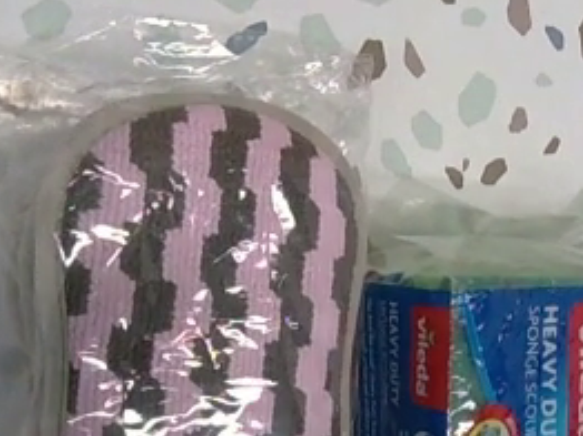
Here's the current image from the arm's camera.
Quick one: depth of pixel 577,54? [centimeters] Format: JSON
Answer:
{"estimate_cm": 35.1}
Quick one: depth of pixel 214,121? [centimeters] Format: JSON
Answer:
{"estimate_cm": 21.7}
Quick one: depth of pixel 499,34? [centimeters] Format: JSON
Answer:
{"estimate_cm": 33.1}
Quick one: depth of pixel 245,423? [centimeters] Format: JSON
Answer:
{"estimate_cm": 21.6}
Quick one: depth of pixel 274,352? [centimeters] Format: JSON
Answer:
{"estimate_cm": 22.1}
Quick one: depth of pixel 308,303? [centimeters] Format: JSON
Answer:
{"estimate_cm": 22.8}
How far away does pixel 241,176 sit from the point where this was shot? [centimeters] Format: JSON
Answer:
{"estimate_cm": 21.8}
